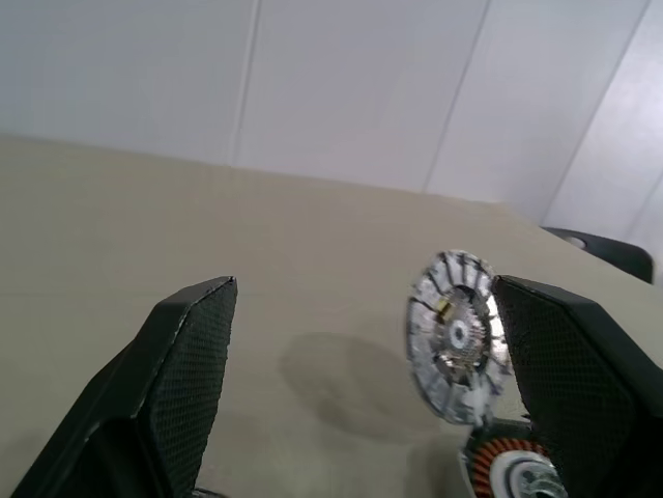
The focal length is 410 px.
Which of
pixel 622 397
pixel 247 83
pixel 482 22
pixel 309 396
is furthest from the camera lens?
pixel 482 22

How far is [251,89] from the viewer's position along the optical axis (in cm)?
61.5

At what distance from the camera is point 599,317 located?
7.2 cm

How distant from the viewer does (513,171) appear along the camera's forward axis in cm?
88.6

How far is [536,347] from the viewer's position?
0.084 m

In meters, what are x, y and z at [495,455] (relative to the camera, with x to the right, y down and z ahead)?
(0.082, 0.105, 0.205)

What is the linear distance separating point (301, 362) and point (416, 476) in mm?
98

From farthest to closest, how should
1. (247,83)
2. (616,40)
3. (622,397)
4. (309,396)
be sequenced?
(616,40), (247,83), (309,396), (622,397)

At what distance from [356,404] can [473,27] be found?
0.721m

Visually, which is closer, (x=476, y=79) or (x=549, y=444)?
(x=549, y=444)

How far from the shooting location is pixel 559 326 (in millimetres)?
75

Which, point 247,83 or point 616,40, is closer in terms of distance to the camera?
point 247,83

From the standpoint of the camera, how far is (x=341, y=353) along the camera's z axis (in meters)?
0.286

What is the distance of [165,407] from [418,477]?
184 millimetres

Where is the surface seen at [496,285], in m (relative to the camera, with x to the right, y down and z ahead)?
(0.041, 0.009, 0.102)

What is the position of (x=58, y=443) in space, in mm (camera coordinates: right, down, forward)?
(-38, 27, 55)

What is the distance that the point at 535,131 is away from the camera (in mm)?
862

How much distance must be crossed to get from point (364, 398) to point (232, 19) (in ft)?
1.816

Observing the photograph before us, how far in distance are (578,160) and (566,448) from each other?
104.8 centimetres

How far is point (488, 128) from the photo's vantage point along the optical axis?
0.816 metres

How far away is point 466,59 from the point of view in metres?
0.737

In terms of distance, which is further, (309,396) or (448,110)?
(448,110)

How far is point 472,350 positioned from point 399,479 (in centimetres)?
7.9
